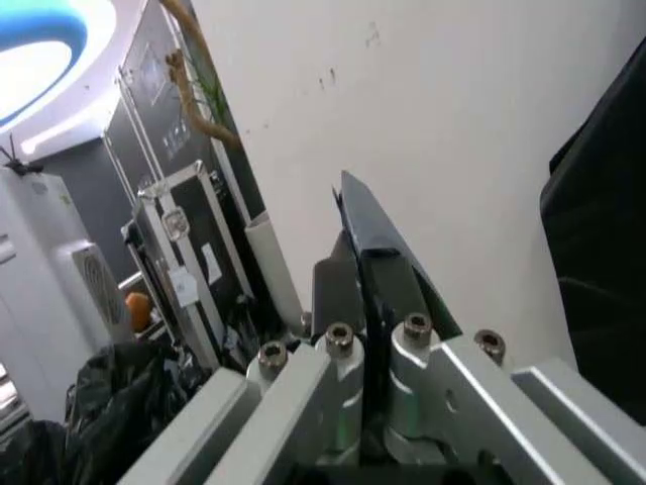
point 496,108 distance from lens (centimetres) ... 42.5
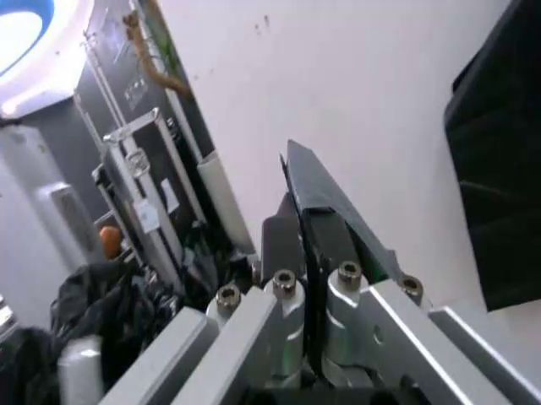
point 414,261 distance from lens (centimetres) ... 53.5
